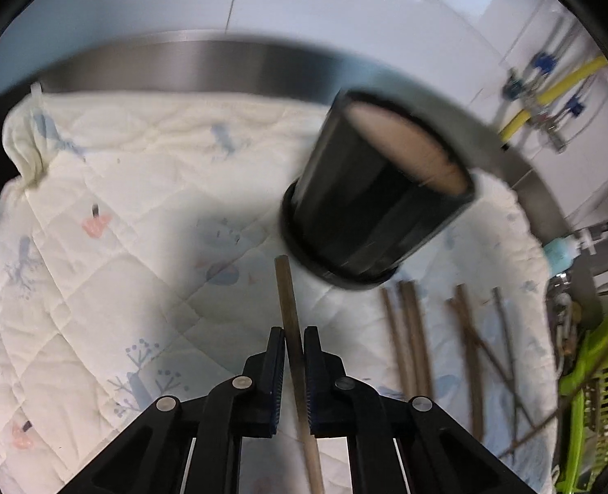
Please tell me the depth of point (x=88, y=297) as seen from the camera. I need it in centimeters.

12.0cm

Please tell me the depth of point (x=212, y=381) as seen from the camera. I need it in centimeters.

12.4cm

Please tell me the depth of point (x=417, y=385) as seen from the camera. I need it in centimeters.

15.8cm

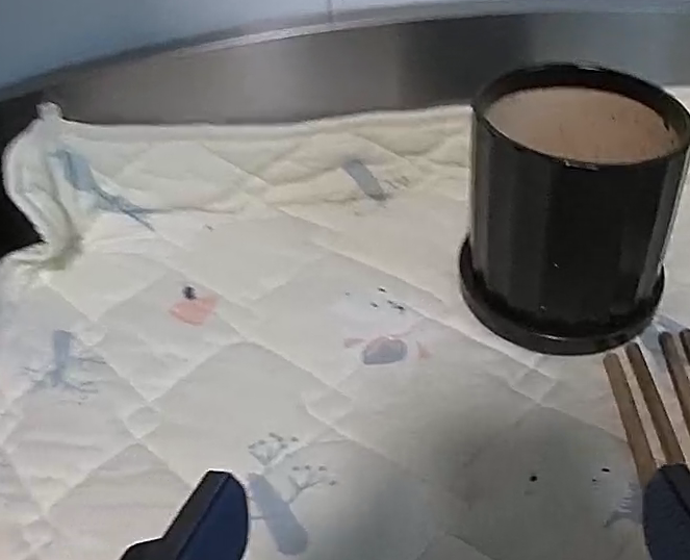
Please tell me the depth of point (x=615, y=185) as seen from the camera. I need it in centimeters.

24.1cm

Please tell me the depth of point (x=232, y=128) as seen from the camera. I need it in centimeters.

39.9cm

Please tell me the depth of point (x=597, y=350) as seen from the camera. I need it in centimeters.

30.1cm

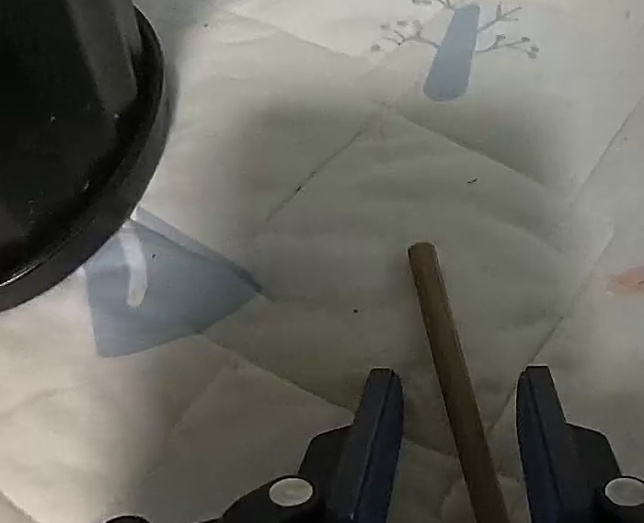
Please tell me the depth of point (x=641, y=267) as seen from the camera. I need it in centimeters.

14.2cm

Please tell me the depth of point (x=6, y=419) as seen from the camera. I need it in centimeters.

12.4cm

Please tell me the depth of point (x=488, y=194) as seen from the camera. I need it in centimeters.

15.1cm

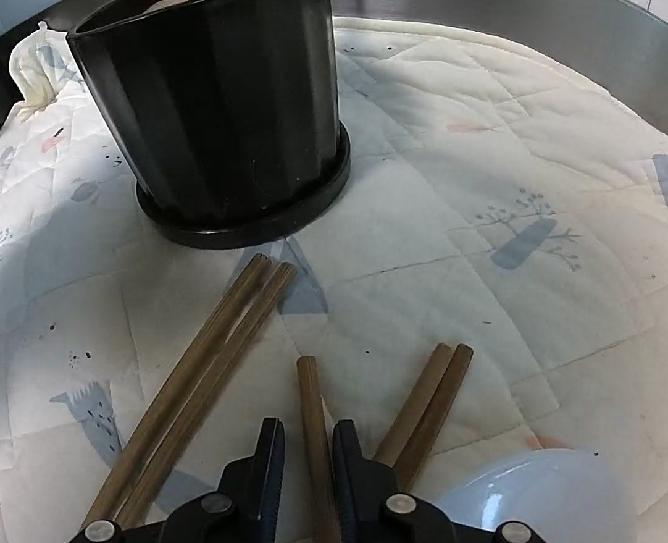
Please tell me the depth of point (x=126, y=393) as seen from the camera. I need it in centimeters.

12.9cm

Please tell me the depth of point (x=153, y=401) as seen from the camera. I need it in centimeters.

12.3cm

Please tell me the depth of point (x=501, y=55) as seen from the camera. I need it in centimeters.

19.4cm

